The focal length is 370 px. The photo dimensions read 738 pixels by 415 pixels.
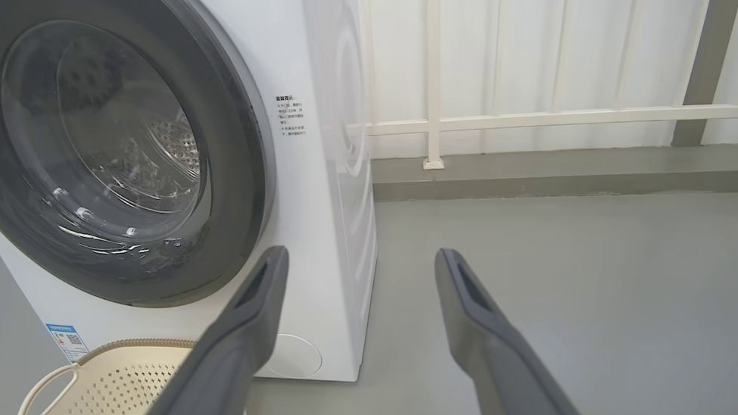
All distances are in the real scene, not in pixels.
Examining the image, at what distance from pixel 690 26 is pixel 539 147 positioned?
53.5 centimetres

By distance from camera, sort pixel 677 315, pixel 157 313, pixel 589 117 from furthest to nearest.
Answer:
1. pixel 589 117
2. pixel 677 315
3. pixel 157 313

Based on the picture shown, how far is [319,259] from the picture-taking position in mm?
509

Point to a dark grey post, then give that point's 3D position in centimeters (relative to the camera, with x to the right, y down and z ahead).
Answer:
(706, 38), at (98.0, -49.1, 106.6)

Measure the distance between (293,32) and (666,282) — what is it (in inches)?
35.33

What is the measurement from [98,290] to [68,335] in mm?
212

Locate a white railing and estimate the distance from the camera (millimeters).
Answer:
[550,119], 1202 millimeters

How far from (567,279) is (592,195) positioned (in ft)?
1.65

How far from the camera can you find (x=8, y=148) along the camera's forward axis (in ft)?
1.57

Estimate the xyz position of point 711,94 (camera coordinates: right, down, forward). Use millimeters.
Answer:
(1042, -345, 1130)

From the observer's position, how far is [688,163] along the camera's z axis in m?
1.19

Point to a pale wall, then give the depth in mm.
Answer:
[533, 23], 1112 mm

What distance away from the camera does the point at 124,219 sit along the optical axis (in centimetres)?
55.1

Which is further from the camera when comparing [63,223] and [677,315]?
[677,315]

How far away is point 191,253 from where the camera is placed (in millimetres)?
488

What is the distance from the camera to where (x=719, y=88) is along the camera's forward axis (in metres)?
1.12

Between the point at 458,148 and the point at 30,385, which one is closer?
the point at 30,385

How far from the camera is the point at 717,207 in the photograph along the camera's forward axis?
1.06 meters

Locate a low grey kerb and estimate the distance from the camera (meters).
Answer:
(585, 178), 1.190 meters

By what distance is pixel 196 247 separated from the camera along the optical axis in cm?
48.5

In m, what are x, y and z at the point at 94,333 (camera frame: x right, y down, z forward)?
(-0.485, 0.225, 0.632)
